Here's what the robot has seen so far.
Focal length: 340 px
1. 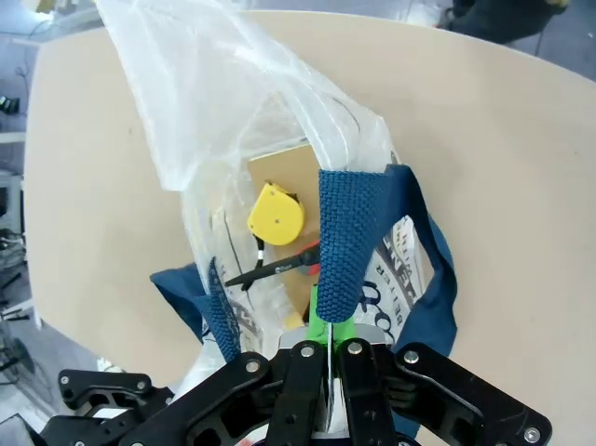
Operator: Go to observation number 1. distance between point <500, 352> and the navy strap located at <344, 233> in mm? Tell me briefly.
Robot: ~379 millimeters
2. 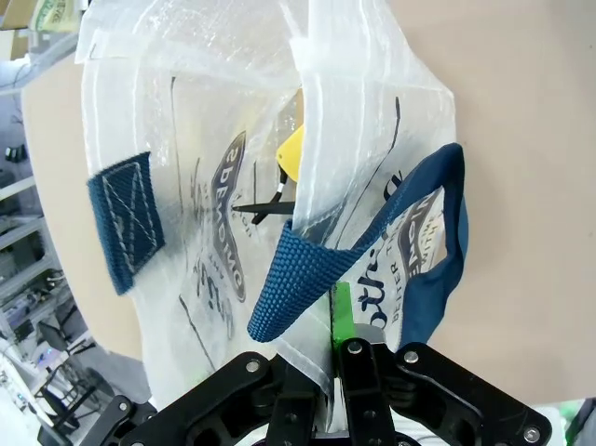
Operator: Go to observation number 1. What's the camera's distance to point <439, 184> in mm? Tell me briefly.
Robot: 340 millimeters.
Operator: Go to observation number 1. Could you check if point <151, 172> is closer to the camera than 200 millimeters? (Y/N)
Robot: N
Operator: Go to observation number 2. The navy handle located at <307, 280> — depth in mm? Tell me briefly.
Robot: Looks like 88 millimeters.
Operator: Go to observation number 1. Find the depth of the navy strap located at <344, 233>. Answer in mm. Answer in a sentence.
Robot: The navy strap located at <344, 233> sits about 109 millimeters away.
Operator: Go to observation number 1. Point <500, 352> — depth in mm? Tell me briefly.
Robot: Somewhere near 355 millimeters.
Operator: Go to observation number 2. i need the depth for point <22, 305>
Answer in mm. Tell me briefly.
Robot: 1667 millimeters.
